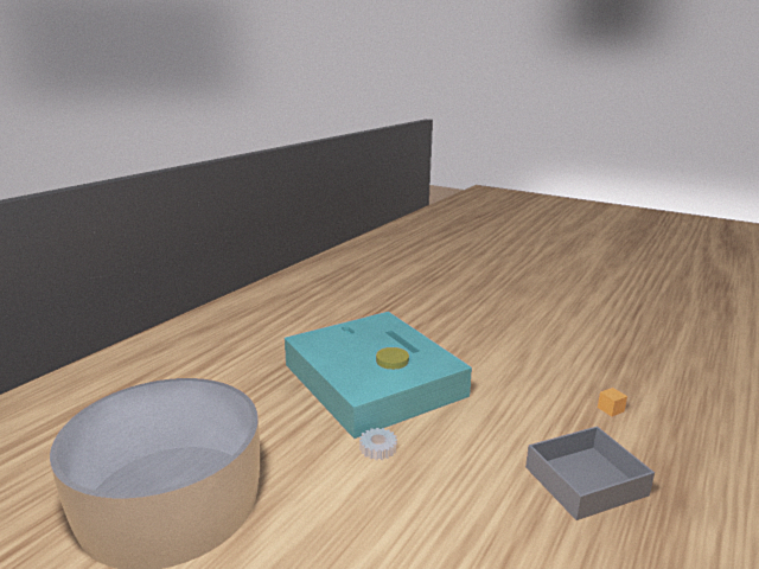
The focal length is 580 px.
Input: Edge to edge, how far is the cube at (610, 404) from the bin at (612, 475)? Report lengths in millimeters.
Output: 59
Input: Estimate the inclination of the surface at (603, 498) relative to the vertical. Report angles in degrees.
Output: 0
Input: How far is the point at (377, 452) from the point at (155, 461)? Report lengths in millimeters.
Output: 190
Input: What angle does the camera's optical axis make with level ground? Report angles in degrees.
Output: 22
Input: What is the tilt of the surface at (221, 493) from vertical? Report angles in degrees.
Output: 2
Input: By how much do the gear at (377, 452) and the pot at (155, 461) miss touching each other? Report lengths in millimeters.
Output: 90
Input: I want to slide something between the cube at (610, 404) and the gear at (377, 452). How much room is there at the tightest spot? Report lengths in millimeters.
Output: 213
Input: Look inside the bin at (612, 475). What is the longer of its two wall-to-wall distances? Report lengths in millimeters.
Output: 70
